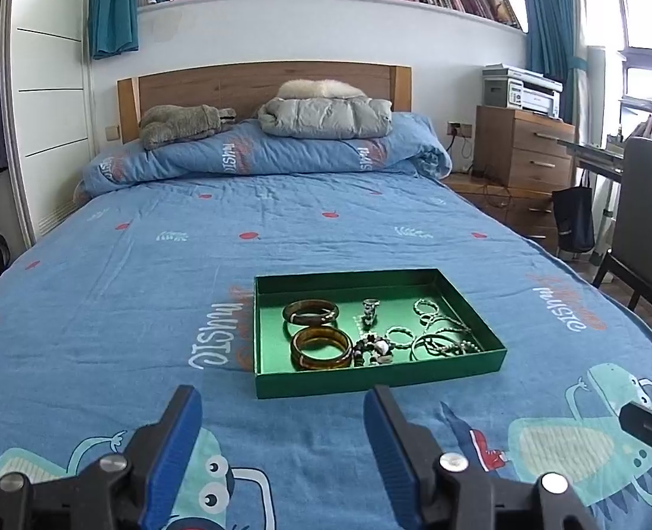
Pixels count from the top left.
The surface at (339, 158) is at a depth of 143 centimeters.
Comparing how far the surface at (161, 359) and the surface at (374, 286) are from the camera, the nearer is the surface at (161, 359).
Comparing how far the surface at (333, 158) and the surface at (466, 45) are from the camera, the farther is the surface at (466, 45).
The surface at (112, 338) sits 44 centimeters from the camera.
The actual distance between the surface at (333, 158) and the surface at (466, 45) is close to 125 centimeters.
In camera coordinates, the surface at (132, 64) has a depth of 156 centimeters.
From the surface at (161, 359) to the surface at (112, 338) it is 10 centimeters.
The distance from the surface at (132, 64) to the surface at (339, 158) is 128 centimeters.
